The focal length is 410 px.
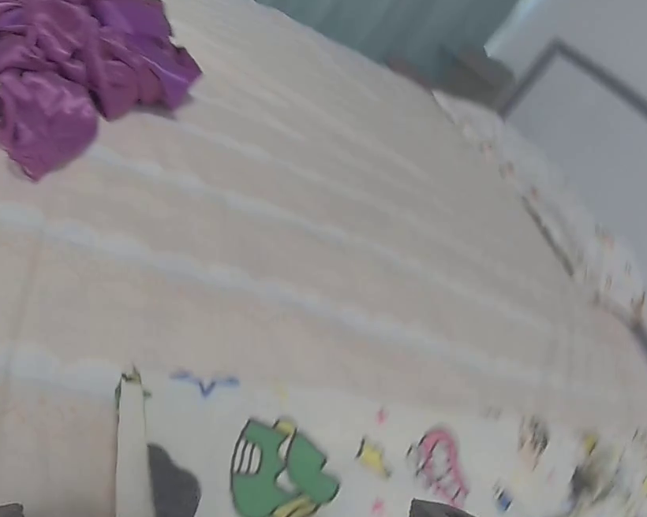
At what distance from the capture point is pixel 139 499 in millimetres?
102

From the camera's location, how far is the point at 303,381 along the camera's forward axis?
7.77 inches

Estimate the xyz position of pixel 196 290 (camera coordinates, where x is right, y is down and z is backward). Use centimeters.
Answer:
(-6.2, 1.5, -19.6)

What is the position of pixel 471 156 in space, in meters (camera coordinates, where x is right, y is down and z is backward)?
(0.341, -0.233, -0.943)

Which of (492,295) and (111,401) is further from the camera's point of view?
(492,295)

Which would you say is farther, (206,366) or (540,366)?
(540,366)

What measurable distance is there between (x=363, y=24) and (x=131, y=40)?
1459 mm

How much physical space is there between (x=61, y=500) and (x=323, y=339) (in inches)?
6.17

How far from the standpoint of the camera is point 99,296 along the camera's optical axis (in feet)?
0.523

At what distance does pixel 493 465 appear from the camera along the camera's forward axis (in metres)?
0.234

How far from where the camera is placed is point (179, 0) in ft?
2.104

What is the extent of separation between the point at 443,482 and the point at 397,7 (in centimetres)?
172.0

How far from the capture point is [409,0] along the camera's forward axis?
1497mm

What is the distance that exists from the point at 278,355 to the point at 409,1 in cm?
171.2

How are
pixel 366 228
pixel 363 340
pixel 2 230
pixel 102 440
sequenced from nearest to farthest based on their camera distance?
pixel 102 440 → pixel 2 230 → pixel 363 340 → pixel 366 228

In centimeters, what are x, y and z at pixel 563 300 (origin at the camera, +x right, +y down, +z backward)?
(38.3, 5.7, -62.7)

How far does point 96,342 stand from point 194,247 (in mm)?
85

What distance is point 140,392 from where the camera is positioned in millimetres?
125

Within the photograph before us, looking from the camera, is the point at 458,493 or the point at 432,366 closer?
the point at 458,493

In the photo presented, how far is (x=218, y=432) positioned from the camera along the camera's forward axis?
135 mm

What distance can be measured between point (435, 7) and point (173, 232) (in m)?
1.757

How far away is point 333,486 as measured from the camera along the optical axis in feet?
0.489

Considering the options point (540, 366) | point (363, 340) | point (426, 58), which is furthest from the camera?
point (426, 58)
